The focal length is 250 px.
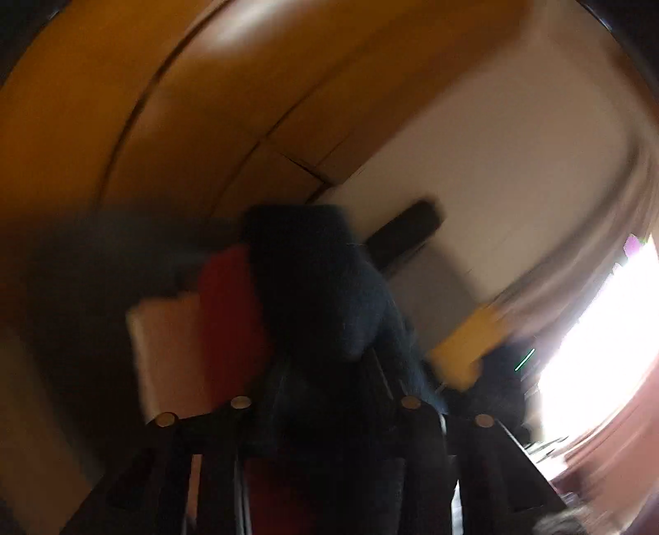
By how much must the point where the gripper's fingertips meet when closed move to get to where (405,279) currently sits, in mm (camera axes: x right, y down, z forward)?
(364, -67, 958)

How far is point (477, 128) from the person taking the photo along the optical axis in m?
0.97

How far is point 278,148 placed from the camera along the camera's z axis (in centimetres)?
70.1

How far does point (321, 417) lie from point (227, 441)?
5.6cm

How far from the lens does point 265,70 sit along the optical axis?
39.5 centimetres

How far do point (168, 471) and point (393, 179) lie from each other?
1385mm

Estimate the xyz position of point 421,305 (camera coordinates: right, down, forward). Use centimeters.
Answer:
(43.7, 8.6, 106.2)

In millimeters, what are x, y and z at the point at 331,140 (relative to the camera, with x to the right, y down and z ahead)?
(32, -552, 852)

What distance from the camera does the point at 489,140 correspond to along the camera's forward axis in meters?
0.97

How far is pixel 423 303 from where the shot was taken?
41.85 inches

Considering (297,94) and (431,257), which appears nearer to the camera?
(297,94)

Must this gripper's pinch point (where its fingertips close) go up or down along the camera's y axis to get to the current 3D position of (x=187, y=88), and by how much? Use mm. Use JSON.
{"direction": "up", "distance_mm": 408}

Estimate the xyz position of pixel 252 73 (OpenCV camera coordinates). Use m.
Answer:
(-0.149, -0.452, 0.382)

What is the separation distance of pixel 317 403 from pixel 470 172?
1.38 meters

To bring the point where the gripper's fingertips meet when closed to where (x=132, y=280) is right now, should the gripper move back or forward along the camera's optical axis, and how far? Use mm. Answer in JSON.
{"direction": "forward", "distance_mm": 117}

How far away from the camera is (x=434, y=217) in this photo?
1.12 m

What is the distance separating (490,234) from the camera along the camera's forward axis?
3.607 feet

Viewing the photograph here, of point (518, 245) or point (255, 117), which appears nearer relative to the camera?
point (255, 117)

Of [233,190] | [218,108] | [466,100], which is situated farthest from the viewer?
[466,100]

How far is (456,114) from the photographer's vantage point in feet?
3.27

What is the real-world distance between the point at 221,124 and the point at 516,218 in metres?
1.38

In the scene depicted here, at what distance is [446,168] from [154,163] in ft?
4.15

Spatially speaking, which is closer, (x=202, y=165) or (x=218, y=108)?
(x=218, y=108)

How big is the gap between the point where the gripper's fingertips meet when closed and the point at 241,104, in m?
0.58

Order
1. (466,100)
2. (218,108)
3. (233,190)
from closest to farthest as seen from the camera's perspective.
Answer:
(218,108)
(233,190)
(466,100)

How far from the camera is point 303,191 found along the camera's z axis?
108.4 centimetres

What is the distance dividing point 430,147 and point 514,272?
2.671 feet
